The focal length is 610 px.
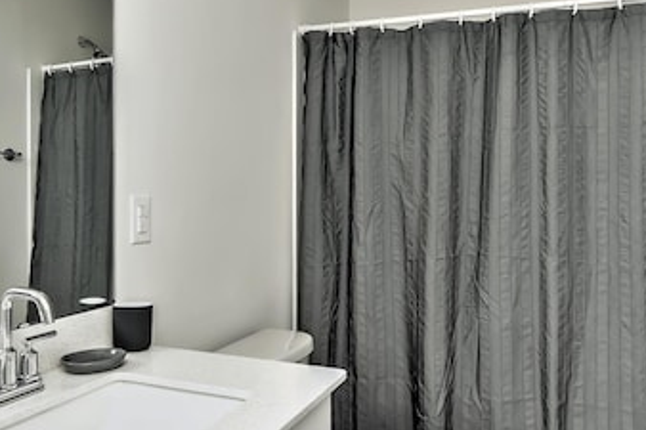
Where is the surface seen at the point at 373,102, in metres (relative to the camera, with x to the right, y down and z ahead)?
(0.19, -0.43, 2.34)

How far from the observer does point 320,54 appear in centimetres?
242

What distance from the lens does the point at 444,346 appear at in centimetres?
219

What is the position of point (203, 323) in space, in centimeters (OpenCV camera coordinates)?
(-36, 32, 178)

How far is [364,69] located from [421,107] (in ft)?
0.89

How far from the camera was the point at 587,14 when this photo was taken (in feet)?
6.88

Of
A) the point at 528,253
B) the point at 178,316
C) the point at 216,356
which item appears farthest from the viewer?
the point at 528,253

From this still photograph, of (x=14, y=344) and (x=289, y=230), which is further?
(x=289, y=230)

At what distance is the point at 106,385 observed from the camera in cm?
118

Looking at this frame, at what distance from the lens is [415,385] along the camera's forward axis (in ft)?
7.37

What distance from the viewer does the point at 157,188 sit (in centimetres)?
158

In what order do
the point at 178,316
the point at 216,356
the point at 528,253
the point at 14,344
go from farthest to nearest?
1. the point at 528,253
2. the point at 178,316
3. the point at 216,356
4. the point at 14,344

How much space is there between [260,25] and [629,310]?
1.55m

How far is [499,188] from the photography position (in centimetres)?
214

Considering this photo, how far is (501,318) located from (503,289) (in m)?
0.10

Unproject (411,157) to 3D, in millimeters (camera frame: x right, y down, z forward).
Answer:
(321, -210, 2284)

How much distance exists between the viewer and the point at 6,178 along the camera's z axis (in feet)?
3.83

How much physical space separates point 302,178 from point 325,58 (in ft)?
1.58

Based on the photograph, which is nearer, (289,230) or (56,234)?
(56,234)

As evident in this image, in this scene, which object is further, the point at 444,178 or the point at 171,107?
the point at 444,178

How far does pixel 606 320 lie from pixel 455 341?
19.0 inches

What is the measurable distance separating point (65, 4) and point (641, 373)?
197 cm

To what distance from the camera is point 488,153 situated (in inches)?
85.7
